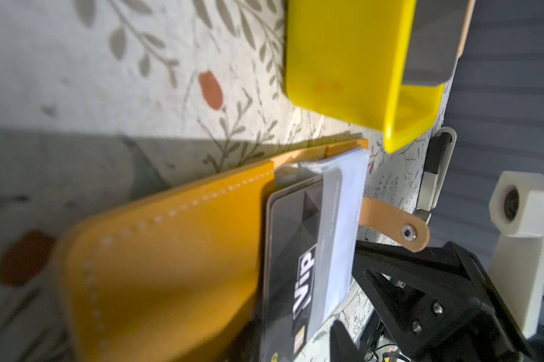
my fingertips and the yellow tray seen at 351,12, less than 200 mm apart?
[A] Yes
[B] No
[A] Yes
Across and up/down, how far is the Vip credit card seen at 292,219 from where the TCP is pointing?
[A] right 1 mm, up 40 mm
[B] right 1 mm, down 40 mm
[A] right 1 mm, up 40 mm
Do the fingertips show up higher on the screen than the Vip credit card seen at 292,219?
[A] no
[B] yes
[A] no
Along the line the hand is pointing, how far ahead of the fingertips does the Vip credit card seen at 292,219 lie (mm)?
16 mm
